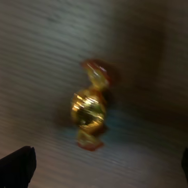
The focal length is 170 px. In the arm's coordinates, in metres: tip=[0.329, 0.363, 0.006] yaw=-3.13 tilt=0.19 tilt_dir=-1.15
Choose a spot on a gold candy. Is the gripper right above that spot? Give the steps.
Gold candy: pixel (88, 106)
Going straight down, the gripper lands at: (113, 134)
Error right in the image ≈ -0.014 m
Error up in the image ≈ 0.023 m
Image right, in the arm's axes = (cos(yaw), sin(yaw)) = (cos(-3.13), sin(-3.13)) = (-1.000, -0.012)
Image up, in the arm's axes = (-sin(yaw), cos(yaw)) = (0.012, -1.000)
Move = error right × image right + error up × image up = -0.014 × (-1.000, -0.012) + 0.023 × (0.012, -1.000) = (0.014, -0.023) m
Goal = tip + move = (0.329, 0.363) + (0.014, -0.023) = (0.343, 0.340) m
Distance to move = √(0.014² + (-0.023)²) = 0.027 m
Lined up (within 0.02 m)? 0.027 ≥ 0.02, so no
